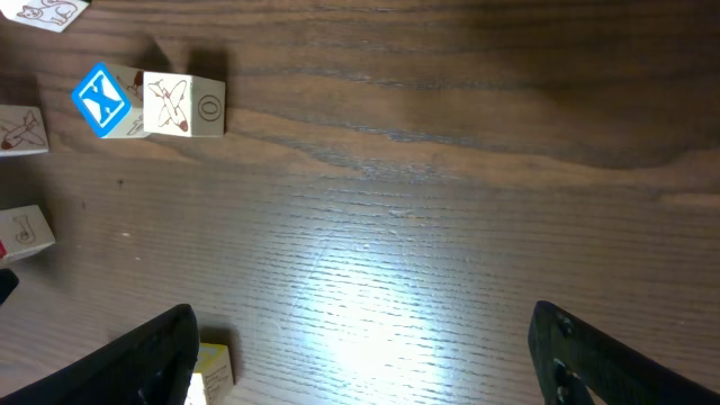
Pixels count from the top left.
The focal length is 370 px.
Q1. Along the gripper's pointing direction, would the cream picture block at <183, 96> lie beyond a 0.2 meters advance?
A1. No.

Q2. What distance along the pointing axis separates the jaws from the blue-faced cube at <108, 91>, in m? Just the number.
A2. 0.123

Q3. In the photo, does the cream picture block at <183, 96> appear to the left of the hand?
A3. Yes.

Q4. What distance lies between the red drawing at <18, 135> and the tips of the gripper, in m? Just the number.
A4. 0.264

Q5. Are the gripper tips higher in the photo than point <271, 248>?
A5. No.

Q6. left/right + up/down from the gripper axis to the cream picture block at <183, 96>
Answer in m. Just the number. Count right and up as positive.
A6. -0.086, 0.044

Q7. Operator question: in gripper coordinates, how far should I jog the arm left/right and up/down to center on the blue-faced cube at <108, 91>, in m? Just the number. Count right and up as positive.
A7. -0.131, 0.045

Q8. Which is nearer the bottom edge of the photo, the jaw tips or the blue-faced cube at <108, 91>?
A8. The jaw tips.

